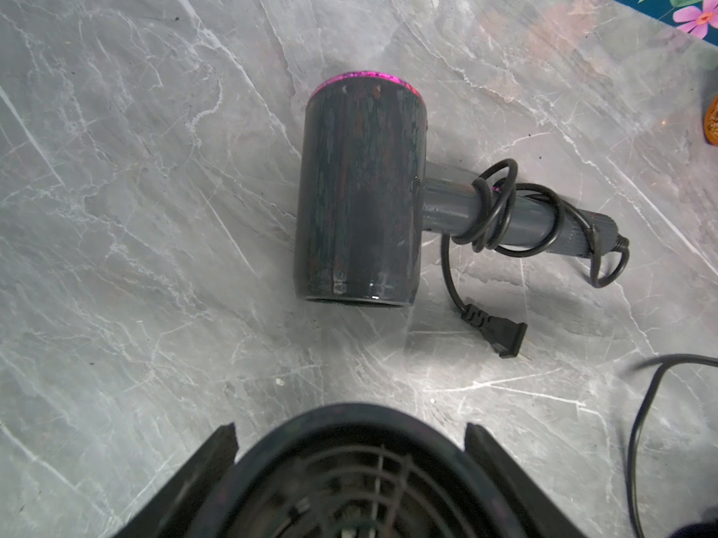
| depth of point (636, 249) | 0.275 metres |
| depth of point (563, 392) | 0.235 metres |
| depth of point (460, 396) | 0.216 metres |
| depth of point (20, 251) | 0.173 metres |
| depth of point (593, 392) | 0.241 metres |
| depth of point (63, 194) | 0.183 metres |
